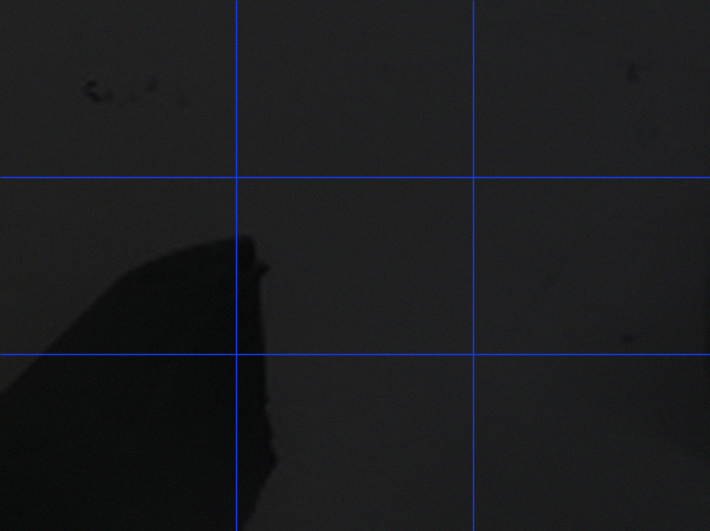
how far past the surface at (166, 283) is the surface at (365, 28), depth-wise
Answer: 19.3 cm
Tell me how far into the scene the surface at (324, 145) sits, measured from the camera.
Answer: 24.9 cm
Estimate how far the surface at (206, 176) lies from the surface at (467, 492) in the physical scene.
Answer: 10.6 cm
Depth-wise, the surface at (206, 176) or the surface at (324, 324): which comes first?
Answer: the surface at (324, 324)
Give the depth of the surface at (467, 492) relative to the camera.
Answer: 17.1 cm
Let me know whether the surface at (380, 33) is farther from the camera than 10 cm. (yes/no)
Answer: yes
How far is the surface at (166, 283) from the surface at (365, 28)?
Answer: 20.3 cm
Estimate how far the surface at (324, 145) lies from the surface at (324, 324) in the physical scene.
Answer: 5.7 cm
